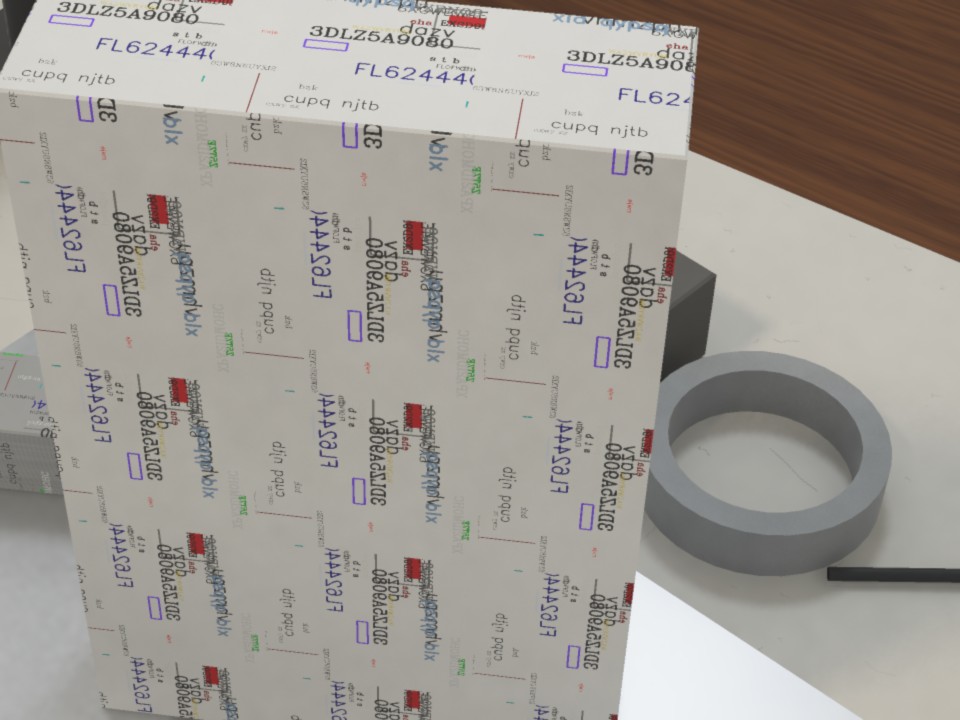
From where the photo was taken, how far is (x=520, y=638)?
2.169 feet

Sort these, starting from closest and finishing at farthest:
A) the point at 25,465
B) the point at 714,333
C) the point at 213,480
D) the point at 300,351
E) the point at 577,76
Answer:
the point at 577,76 → the point at 300,351 → the point at 213,480 → the point at 25,465 → the point at 714,333

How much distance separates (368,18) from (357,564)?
0.18 m

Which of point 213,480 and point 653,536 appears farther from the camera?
point 653,536

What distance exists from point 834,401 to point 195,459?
0.30 metres

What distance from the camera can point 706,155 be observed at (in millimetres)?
1937

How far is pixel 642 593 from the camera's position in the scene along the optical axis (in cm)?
76.3

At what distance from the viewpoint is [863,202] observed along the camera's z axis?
74.54 inches

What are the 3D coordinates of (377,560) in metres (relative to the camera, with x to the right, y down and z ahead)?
(-0.033, 0.064, 0.642)

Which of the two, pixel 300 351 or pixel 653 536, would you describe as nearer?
pixel 300 351

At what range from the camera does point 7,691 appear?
724 mm

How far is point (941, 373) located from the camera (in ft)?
2.80

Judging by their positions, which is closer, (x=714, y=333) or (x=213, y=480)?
(x=213, y=480)

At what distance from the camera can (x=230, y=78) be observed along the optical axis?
53.3cm

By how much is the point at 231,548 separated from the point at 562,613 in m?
0.11

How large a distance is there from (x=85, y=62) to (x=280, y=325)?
0.303 feet

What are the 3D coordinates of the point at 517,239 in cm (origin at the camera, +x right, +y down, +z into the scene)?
(1.0, -3.2, 54.1)

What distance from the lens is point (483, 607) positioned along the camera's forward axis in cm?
65.2

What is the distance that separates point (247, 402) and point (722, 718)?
0.23 m

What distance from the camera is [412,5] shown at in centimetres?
55.9

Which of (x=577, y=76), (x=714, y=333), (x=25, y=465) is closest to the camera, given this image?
(x=577, y=76)

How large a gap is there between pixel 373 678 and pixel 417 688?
0.01 meters

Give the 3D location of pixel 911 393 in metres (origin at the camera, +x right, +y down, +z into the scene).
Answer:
(0.180, 0.014, 0.843)
